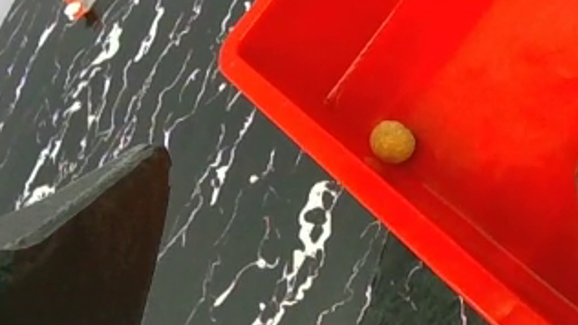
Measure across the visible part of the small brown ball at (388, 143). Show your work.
Real span: about 2.4 cm
Endpoints: (370, 143), (416, 143)
Span in pixels = 416 - 370 = 46 px
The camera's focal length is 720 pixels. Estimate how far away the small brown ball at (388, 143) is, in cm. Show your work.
Depth = focal length * real span / span in pixels = 720 * 2.4 / 46 = 37.6 cm
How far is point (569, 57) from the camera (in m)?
0.362
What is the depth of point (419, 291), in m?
0.352
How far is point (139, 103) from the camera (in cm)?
56.3
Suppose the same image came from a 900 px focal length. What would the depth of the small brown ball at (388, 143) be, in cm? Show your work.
Depth = focal length * real span / span in pixels = 900 * 2.4 / 46 = 47.0 cm
